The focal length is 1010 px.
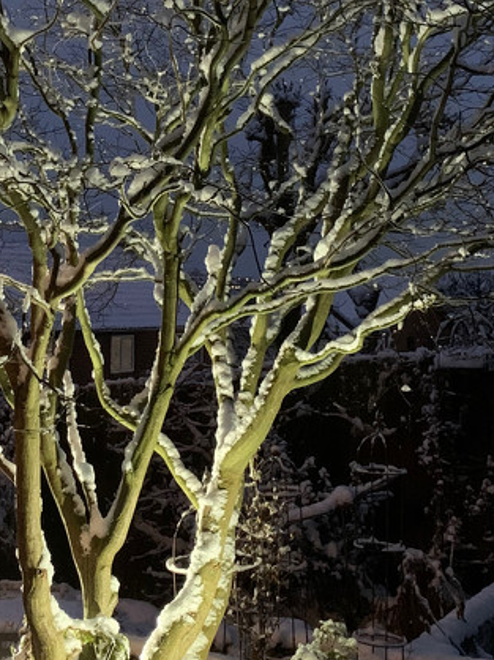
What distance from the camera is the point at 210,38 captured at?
16.7 feet

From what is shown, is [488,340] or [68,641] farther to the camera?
[488,340]

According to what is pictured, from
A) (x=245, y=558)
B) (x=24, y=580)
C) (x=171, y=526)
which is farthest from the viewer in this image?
(x=171, y=526)

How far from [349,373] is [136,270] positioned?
4.59 metres

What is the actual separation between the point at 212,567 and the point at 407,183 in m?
2.39

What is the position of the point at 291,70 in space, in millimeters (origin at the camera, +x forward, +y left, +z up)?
(8645, -396, 2239)

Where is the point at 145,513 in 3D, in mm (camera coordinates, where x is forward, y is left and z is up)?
(10520, 1035, -1798)

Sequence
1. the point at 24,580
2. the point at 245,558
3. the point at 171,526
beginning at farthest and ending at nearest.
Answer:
the point at 171,526, the point at 245,558, the point at 24,580

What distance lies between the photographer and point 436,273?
5.91 meters

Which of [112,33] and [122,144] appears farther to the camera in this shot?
[122,144]

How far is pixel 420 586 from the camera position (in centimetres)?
964

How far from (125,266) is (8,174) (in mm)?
2412

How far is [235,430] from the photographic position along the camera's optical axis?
6148 millimetres

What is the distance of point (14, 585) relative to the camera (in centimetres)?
1040

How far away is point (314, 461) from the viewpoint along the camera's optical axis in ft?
35.3

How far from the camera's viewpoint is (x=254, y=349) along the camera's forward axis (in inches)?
246

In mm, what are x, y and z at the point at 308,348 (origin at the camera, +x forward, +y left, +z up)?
(6369, -360, -92)

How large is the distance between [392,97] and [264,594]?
4256mm

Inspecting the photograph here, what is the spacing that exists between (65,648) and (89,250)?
6.89 feet

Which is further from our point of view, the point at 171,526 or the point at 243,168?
the point at 171,526

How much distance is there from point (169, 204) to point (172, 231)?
23cm

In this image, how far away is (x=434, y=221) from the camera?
774 cm

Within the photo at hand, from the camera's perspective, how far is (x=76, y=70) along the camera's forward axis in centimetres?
603
